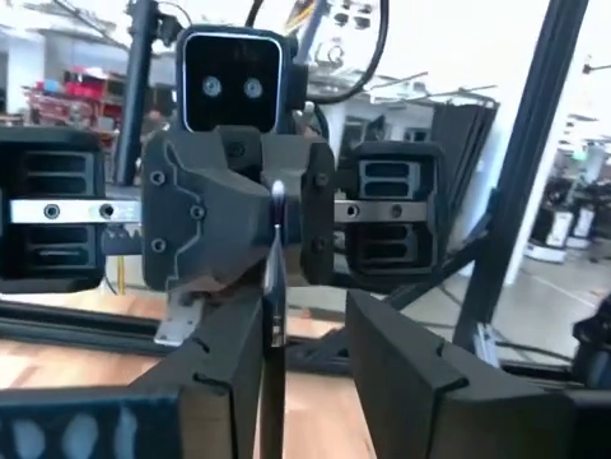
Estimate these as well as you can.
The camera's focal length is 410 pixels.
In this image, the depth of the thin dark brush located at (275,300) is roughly 4.0 in.
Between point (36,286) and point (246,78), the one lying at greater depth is point (246,78).
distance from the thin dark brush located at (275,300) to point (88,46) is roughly 201.1 in
